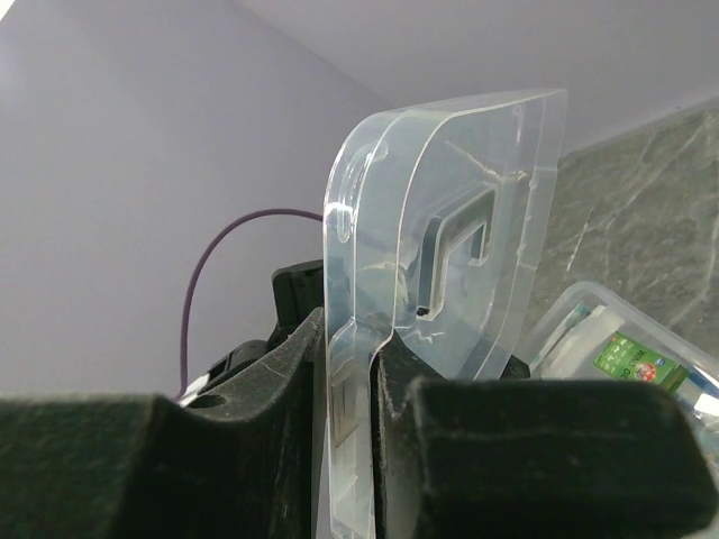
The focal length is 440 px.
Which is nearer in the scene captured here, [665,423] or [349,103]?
[665,423]

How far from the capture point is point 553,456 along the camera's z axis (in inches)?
1.21

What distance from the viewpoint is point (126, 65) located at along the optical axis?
72.5 centimetres

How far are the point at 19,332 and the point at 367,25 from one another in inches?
28.33

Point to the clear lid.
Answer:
(449, 225)

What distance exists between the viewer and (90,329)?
2.227ft

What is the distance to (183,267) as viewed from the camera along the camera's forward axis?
2.397ft

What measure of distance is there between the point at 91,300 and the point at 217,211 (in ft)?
0.782

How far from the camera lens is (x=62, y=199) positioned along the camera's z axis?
679mm

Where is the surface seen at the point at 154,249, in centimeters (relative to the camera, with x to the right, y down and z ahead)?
(-34.9, -2.7, 71.8)

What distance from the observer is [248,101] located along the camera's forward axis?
0.790 metres

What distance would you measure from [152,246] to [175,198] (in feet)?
0.292

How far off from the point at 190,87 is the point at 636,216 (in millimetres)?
722

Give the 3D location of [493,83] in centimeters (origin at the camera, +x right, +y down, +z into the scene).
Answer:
(20.4, -29.6, 71.2)

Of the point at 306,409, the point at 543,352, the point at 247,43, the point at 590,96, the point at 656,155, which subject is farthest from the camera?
the point at 247,43

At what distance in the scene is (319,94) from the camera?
2.746 feet

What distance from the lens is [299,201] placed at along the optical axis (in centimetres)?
80.7

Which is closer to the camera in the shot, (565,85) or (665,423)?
(665,423)
